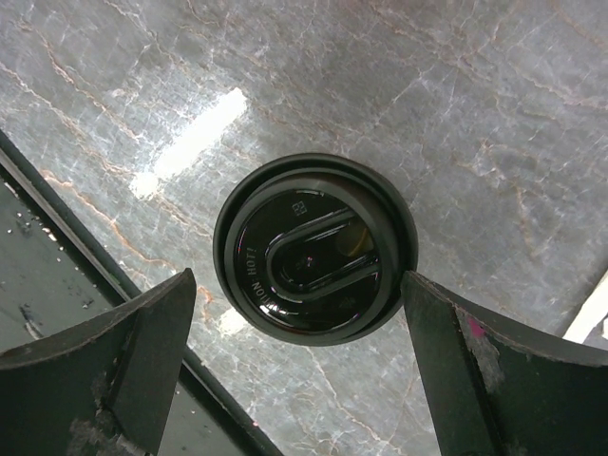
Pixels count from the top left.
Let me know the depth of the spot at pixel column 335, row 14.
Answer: I'd estimate 0.228 m.
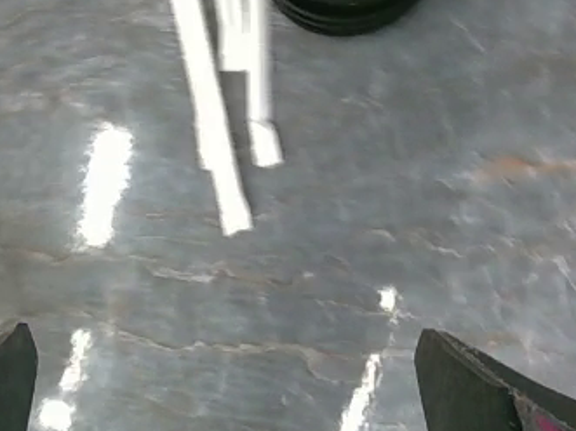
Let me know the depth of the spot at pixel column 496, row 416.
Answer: I'd estimate 0.106 m.
